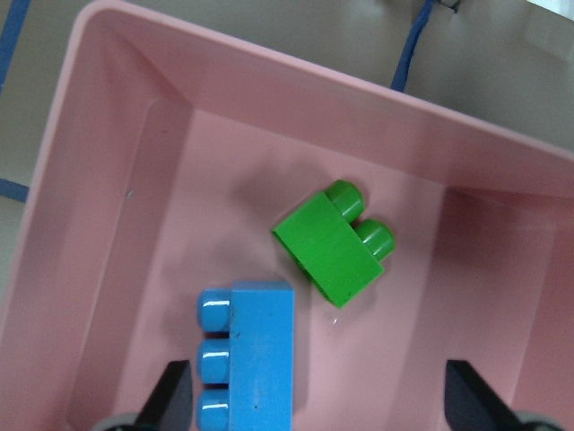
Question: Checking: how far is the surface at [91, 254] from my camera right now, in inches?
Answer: 9

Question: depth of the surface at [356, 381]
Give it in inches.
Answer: 11

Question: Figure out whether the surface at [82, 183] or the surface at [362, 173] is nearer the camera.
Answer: surface at [82, 183]

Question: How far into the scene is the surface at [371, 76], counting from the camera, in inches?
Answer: 12

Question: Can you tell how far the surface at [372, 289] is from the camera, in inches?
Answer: 11

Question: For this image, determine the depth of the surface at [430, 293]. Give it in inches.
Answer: 12

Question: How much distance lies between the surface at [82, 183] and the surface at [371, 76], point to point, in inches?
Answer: 8

